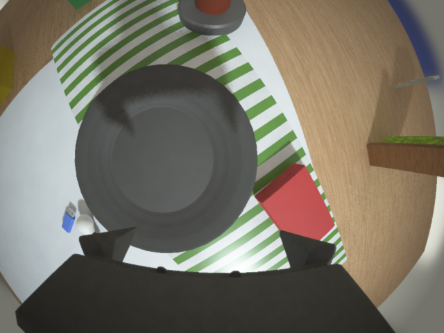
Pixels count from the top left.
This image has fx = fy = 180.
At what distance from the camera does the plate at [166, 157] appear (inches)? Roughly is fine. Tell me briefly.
About 8 in from the camera.
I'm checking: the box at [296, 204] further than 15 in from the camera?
No
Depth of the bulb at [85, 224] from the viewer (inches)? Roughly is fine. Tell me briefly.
7 in, roughly.
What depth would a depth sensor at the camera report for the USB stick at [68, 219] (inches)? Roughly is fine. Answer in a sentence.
It's roughly 7 in from the lens.
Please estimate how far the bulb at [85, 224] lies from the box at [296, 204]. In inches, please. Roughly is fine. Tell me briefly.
~10 in
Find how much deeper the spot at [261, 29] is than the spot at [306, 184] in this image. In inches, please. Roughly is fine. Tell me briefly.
34 in behind.
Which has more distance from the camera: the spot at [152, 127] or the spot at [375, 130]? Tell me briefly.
the spot at [375, 130]
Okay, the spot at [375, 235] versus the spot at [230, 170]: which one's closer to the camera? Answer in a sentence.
The spot at [230, 170] sits closer.
